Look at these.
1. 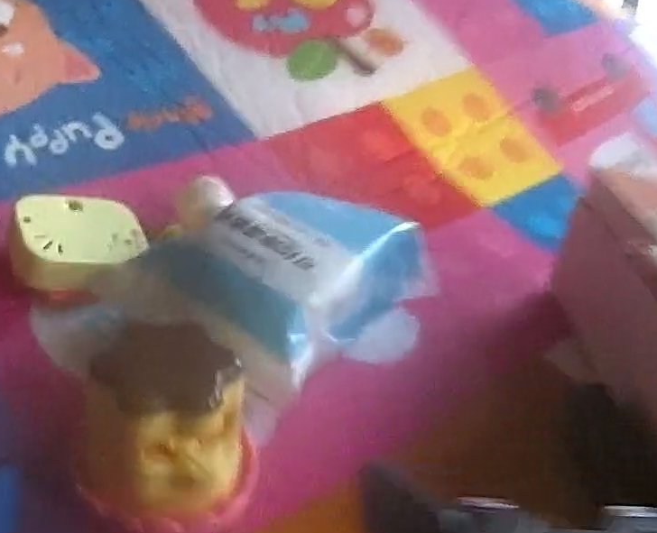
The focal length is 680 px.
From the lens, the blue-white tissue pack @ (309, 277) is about 8.7 in away.
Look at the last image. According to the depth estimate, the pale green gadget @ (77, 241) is 9.9 in from the camera.
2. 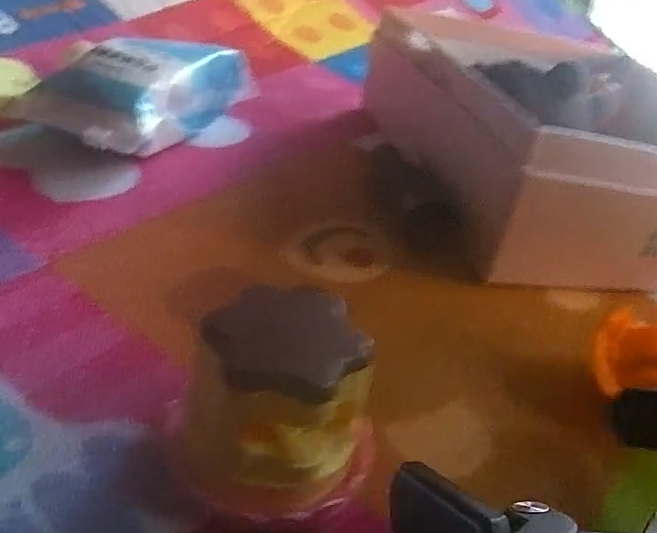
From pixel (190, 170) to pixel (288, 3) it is 10.5 in.
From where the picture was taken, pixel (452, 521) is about 4.6 in away.
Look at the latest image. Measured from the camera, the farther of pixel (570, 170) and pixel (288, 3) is pixel (288, 3).
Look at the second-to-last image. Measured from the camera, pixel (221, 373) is 6.8 in away.
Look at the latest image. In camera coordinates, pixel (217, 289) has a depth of 9.4 in.
